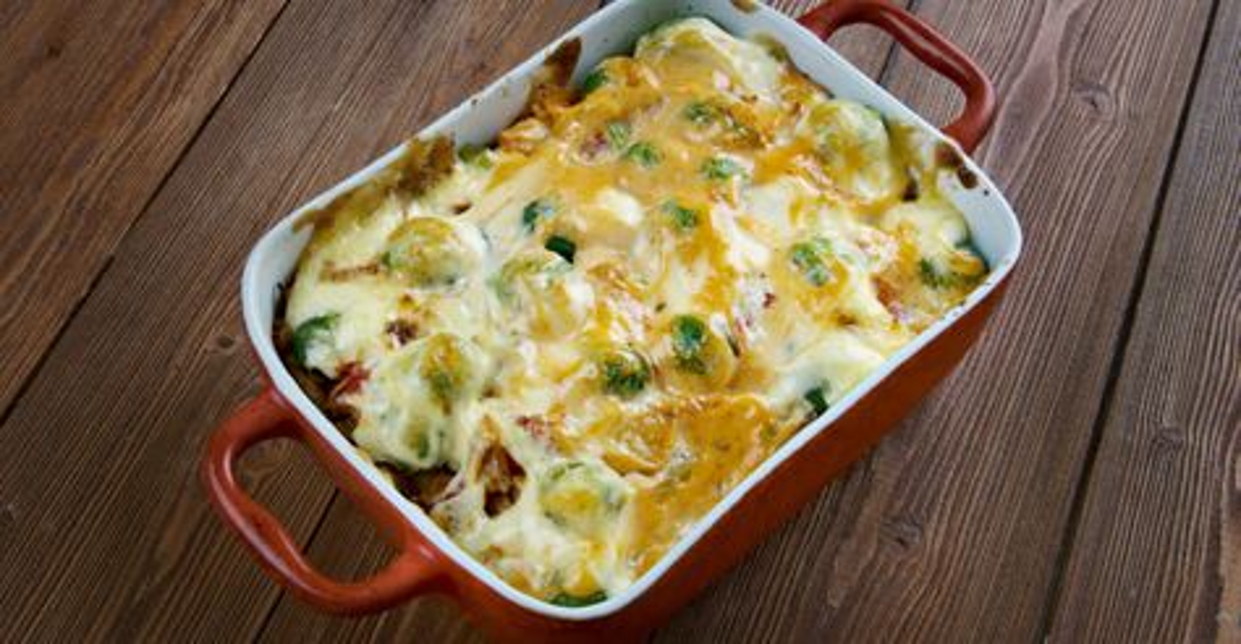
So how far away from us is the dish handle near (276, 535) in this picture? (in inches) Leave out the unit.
29

